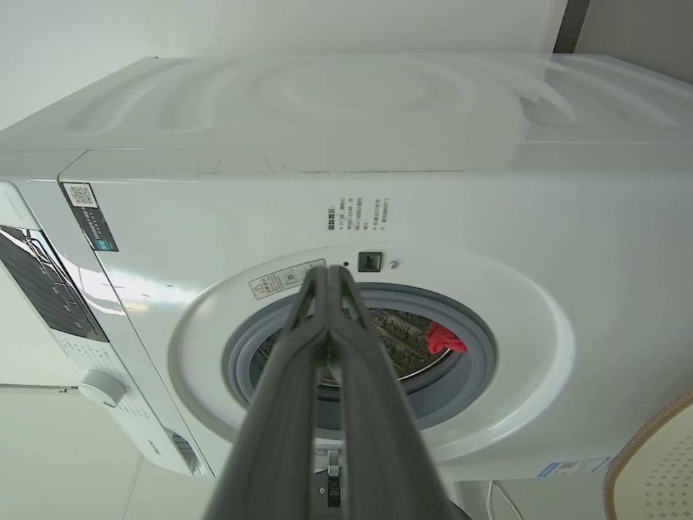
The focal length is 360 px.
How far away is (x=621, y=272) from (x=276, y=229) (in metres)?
0.311

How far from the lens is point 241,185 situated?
256 millimetres

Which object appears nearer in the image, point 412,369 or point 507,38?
point 412,369

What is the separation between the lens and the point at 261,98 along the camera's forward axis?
41.4 cm

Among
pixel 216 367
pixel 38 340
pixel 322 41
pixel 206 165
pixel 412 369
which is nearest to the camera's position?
pixel 206 165

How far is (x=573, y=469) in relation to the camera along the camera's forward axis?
63.9cm

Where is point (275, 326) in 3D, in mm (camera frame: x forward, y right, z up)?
(381, -77, -71)

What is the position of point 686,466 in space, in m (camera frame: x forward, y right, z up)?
(0.443, 0.425, -0.259)

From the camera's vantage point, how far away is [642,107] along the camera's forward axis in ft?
1.327

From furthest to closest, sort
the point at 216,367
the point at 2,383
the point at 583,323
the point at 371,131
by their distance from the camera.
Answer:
the point at 2,383
the point at 216,367
the point at 583,323
the point at 371,131

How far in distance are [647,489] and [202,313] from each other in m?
0.612

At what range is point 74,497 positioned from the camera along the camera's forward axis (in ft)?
3.213

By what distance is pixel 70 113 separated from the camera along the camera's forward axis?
1.162 feet

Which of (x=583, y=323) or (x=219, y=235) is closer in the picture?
(x=219, y=235)

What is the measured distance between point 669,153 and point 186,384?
559mm

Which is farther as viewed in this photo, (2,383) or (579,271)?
(2,383)

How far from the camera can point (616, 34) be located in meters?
0.636

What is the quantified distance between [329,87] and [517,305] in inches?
13.67

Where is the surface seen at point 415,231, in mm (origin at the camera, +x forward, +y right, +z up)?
(289, 55, 23)

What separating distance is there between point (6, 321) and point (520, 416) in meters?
1.419

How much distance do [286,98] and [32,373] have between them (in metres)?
1.460

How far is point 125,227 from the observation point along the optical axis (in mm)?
275

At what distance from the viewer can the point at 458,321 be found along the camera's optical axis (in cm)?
38.8
